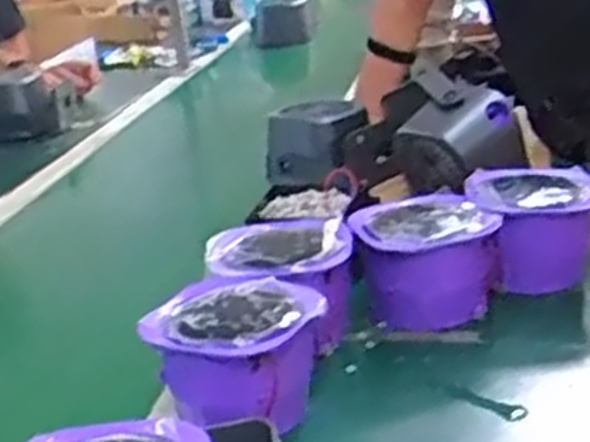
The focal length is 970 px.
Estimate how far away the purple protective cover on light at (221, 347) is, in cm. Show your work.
Endpoints: (137, 332), (315, 332)
Real size ~ 15.7 cm
Size in the image = 315 - 137 = 178 px
Depth = focal length * real size / size in the image = 970 * 15.7 / 178 = 85.6 cm
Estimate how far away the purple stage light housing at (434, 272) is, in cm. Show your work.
Endpoints: (347, 224), (501, 224)
Real size ~ 16.2 cm
Size in the image = 501 - 347 = 154 px
Depth = focal length * real size / size in the image = 970 * 16.2 / 154 = 102.0 cm
